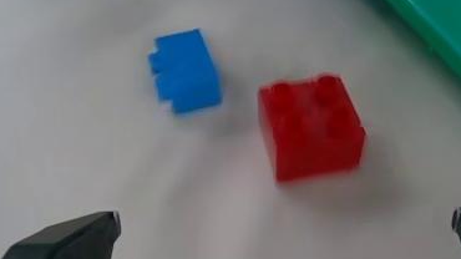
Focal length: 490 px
Q1. After rotating the photo 90 degrees counterclockwise, is the blue block near x=182, y=67 higher or lower than the red block near x=313, y=130?
A1. Lower

Q2. In a mirror-image copy of this picture, where would the blue block near x=182, y=67 be relative to the red block near x=313, y=130: left or right?
A2. Right

